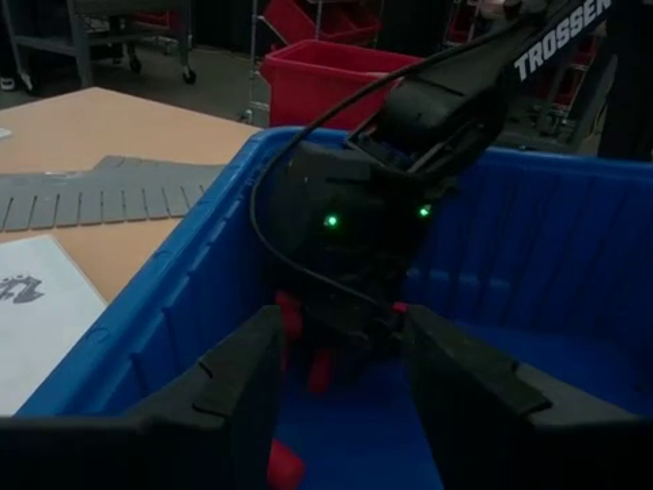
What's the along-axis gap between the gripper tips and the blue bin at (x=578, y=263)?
265 mm
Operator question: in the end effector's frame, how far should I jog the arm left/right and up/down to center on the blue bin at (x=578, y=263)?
right 232 mm, then down 89 mm
